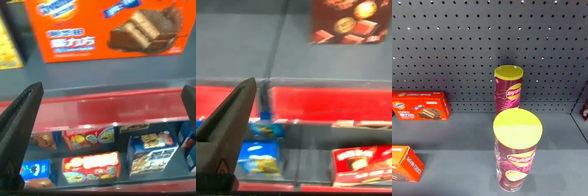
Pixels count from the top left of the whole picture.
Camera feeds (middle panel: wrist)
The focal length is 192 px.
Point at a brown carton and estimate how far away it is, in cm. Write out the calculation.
Pixel: (353, 12)
Edge pixels: (311, 14), (391, 14)
Span in pixels = 391 − 311 = 80 px
True span ≈ 8.9 cm
Depth = focal length × true span / span in pixels = 192 × 8.9 / 80 = 21.4 cm
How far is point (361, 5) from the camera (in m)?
0.20
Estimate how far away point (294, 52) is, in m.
0.23
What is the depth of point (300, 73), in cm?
21.2
